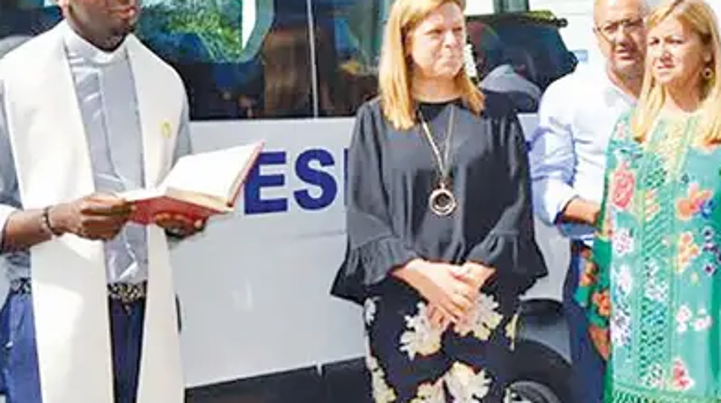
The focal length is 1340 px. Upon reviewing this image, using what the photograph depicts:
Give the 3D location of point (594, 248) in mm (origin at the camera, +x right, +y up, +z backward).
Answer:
(638, -130, -3640)

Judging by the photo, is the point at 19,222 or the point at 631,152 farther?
the point at 631,152

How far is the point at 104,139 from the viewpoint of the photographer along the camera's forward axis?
3017 millimetres

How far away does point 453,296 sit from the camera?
3206 mm

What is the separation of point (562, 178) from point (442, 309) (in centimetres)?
74

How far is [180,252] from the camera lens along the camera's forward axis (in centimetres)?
347

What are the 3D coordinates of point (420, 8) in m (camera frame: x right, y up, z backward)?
(0.15, 0.47, -3.24)

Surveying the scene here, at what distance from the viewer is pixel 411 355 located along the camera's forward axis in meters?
3.35

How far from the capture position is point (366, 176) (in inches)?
131

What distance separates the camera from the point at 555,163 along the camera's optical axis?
382cm

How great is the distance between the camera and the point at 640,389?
11.0 ft

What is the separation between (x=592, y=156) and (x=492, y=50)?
0.62 m

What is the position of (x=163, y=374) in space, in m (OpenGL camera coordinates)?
(-0.44, -0.39, -3.08)

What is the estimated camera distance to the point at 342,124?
12.4 feet

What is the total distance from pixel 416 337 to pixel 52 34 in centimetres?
112

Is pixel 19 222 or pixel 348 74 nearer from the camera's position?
pixel 19 222

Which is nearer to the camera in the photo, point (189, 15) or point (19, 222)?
point (19, 222)

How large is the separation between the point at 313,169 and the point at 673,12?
1.09 metres

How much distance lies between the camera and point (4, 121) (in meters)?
2.91

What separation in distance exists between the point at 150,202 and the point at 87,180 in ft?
0.81

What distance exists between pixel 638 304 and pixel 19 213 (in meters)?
1.51
